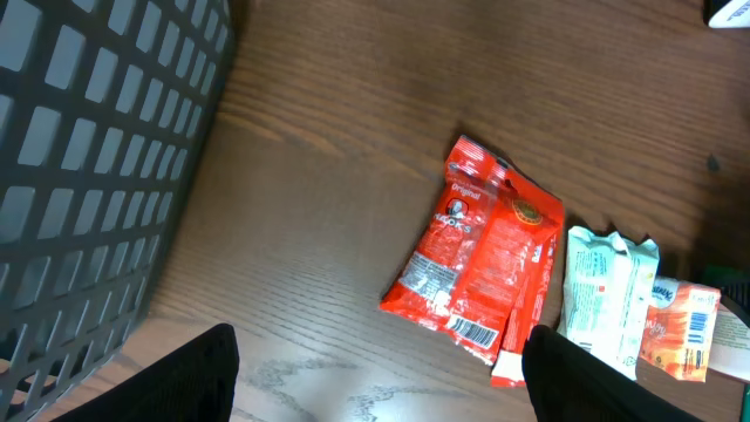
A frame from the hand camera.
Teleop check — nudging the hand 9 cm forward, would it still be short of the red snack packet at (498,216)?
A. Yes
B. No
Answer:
A
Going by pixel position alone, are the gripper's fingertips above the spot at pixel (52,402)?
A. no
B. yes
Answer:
B
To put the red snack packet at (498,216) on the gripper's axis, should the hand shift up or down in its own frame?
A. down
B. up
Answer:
A
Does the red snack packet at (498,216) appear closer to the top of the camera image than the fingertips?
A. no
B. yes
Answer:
B
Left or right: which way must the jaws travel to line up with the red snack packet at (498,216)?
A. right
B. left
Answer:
A
